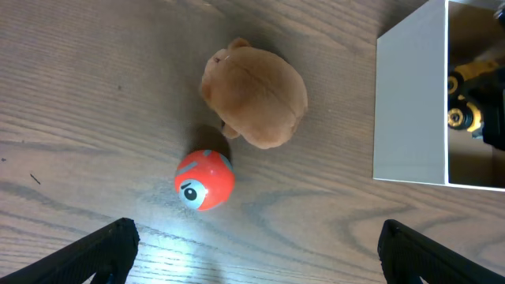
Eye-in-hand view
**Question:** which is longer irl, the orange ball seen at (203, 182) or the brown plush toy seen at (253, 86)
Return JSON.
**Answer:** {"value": "brown plush toy"}

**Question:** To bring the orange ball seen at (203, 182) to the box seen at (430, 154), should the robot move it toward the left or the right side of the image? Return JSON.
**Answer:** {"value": "right"}

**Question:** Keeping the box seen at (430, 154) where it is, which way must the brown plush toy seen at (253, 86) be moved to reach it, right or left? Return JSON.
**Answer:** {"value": "right"}

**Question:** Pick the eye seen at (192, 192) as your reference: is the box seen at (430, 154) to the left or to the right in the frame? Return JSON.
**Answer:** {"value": "right"}

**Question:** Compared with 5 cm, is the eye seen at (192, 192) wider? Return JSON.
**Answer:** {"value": false}

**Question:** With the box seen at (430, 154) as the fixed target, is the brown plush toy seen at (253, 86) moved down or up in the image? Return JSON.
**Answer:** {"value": "down"}

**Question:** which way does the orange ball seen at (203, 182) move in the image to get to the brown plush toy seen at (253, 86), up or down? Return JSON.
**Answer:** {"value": "up"}

